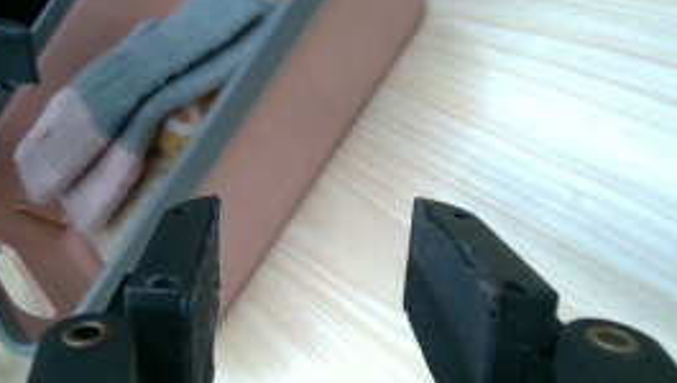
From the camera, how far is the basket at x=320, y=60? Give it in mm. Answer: 249 mm
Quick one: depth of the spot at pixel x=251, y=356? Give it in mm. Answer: 270 mm
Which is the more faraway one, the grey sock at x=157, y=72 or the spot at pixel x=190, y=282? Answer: The grey sock at x=157, y=72
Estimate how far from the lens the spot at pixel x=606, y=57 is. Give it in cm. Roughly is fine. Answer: 25 cm
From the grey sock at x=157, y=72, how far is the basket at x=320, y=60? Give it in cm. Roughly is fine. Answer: 8 cm
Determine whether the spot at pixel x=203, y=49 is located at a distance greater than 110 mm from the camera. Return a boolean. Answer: True
